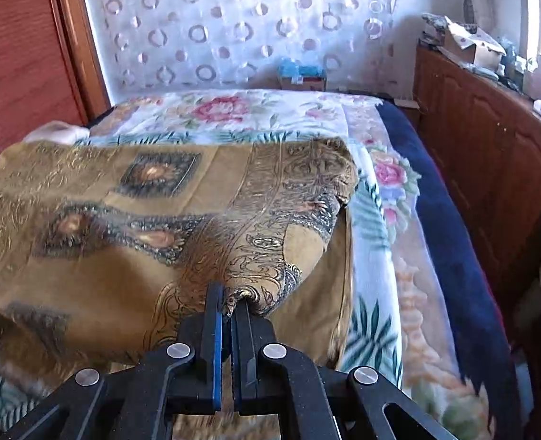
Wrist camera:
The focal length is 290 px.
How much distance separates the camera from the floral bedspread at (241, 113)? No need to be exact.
1.16 m

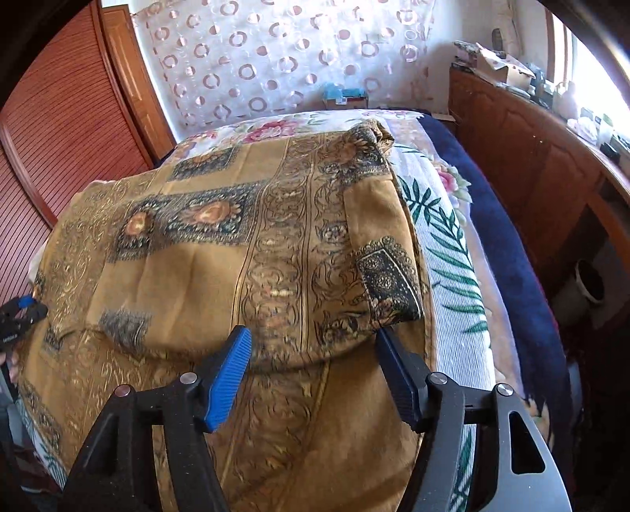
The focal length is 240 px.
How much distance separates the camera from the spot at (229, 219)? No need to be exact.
0.19 m

